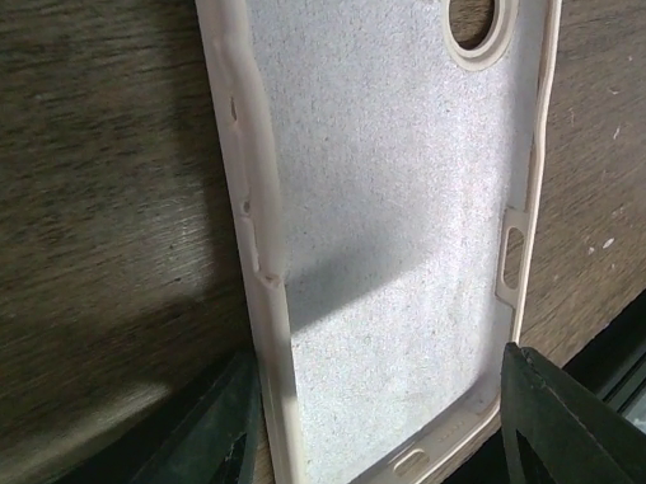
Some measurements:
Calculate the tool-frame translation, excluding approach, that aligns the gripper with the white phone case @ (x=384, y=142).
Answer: right 0.001 meters / up 0.039 meters
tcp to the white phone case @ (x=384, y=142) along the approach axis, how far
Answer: 0.025 meters
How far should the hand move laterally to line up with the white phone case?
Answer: right 0.001 meters
